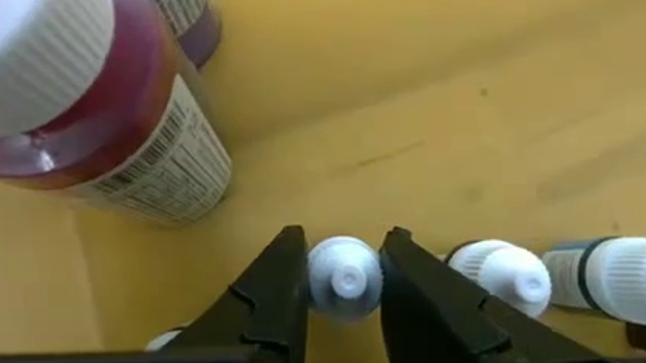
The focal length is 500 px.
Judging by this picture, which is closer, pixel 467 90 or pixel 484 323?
pixel 484 323

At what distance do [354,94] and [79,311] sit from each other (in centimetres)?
9.6

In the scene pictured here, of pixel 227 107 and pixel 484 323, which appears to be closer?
pixel 484 323

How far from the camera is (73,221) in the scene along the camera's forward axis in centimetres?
13.6

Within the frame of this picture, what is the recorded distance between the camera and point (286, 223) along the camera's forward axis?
0.138 meters

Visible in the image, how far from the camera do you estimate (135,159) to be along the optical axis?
0.267ft

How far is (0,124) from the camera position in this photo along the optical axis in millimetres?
60

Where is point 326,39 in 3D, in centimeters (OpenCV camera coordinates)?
(0.1, -4.2, 14.8)

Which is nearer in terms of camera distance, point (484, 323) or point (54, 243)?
point (484, 323)

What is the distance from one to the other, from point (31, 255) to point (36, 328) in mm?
19

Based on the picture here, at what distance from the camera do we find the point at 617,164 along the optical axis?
0.145 meters

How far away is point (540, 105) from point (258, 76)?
83 mm

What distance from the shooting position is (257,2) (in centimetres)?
14.9

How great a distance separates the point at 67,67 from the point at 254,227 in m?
0.083

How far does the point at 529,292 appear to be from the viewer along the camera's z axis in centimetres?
9.5

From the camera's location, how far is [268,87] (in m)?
0.145

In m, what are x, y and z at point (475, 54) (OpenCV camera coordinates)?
(0.045, -0.038, 0.149)
